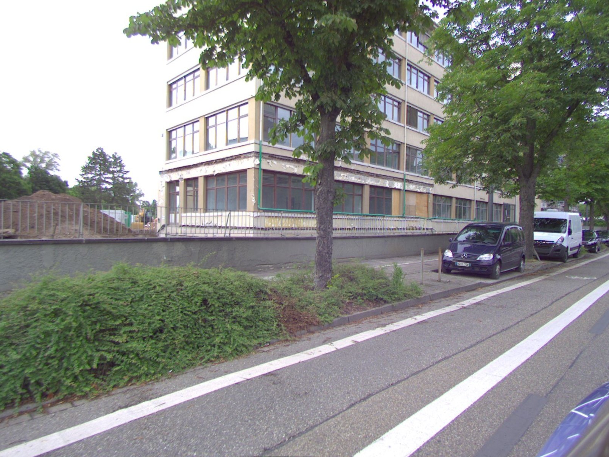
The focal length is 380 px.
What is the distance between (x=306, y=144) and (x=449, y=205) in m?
40.5

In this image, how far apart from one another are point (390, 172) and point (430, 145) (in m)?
16.8

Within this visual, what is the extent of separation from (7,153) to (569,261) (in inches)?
3329

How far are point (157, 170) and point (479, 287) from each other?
1098 inches

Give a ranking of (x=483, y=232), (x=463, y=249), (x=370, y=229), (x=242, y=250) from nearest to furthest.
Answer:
(x=242, y=250), (x=463, y=249), (x=483, y=232), (x=370, y=229)

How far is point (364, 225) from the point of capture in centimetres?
3095

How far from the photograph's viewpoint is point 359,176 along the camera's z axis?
30690 millimetres

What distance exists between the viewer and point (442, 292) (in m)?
8.97

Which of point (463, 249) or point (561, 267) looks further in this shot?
point (561, 267)

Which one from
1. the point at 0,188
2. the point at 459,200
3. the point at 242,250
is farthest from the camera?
the point at 0,188

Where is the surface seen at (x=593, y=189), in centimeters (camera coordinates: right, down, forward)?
(2123, -277, 2932)

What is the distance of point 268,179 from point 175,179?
7944 mm

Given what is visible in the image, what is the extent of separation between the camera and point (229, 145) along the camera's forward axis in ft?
79.3

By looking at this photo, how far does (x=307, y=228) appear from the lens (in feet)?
86.5

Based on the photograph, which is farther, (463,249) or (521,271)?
(521,271)

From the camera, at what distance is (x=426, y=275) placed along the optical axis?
37.8 ft

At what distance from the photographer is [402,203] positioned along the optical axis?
3553 centimetres

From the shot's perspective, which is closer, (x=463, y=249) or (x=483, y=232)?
(x=463, y=249)

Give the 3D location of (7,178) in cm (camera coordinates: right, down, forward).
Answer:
(-5367, -862, 6473)

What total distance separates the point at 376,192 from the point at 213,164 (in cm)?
1422

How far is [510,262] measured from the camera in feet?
42.8

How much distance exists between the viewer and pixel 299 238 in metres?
12.5

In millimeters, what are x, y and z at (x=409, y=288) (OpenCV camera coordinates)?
(2314, 1271, 8571)
